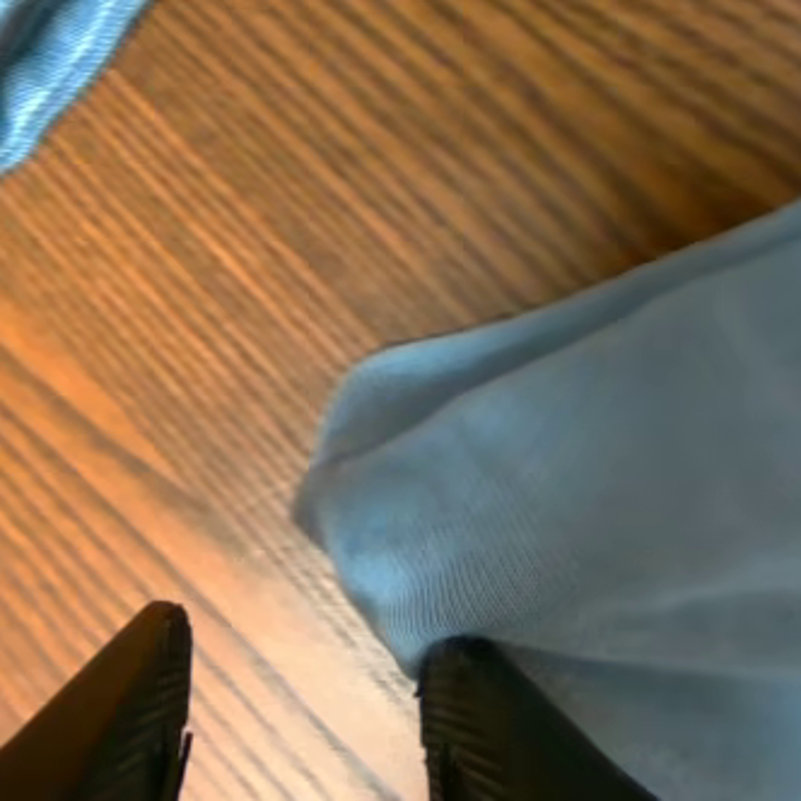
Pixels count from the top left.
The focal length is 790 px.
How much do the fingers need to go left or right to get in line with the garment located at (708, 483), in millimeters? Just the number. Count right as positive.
50
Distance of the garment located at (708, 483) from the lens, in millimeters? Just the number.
96
